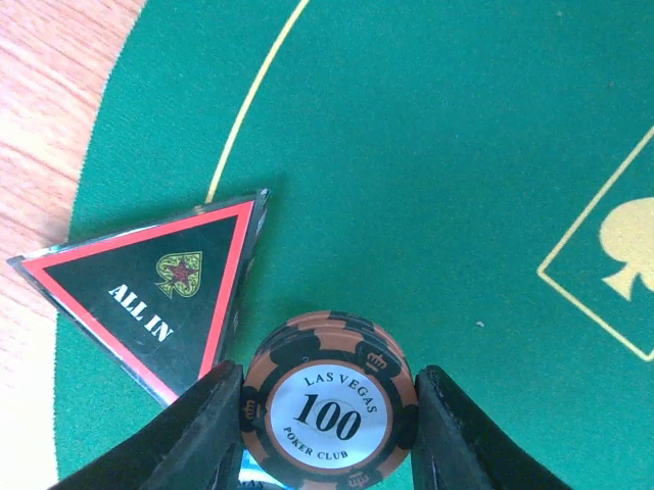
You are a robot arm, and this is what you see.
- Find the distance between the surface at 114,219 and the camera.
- about 0.110 m
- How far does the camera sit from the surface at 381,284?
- about 0.112 m
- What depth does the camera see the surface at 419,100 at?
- about 0.108 m
